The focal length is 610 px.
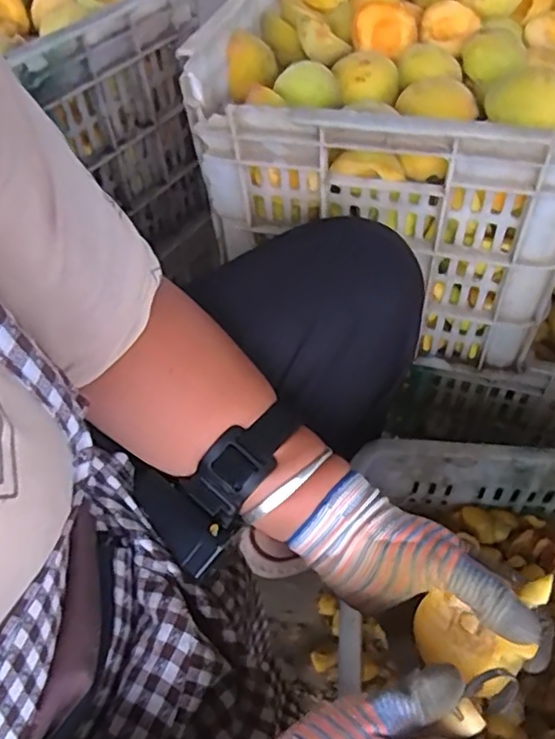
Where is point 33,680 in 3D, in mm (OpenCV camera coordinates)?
(-109, 141, 280)

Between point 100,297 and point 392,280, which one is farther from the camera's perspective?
point 392,280

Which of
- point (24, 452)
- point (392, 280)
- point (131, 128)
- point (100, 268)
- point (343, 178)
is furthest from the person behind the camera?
point (131, 128)

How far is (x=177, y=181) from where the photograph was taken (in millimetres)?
777

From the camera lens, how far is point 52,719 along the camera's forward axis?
0.944 feet

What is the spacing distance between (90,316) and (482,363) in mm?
439

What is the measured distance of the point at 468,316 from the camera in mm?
579

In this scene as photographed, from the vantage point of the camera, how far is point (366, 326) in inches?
17.67

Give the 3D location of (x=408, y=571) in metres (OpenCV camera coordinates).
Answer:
(0.074, 0.114, 0.328)

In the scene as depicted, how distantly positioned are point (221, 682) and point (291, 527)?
95 millimetres

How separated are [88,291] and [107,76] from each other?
400mm

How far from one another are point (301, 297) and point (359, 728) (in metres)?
0.287

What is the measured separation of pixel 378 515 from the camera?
0.348 meters

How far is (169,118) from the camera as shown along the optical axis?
2.333ft

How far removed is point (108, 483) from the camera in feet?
1.250

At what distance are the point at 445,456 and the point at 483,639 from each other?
0.276 m

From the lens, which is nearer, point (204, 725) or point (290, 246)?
point (204, 725)

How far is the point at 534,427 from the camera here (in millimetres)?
732

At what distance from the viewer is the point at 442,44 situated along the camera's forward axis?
580 millimetres

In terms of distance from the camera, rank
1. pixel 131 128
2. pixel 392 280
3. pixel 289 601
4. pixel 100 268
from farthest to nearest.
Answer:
pixel 289 601, pixel 131 128, pixel 392 280, pixel 100 268

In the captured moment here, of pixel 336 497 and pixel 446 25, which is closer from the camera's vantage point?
pixel 336 497

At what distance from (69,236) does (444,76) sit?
15.13 inches

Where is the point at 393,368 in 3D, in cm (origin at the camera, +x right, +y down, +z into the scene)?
(9.1, 0.0, 46.2)
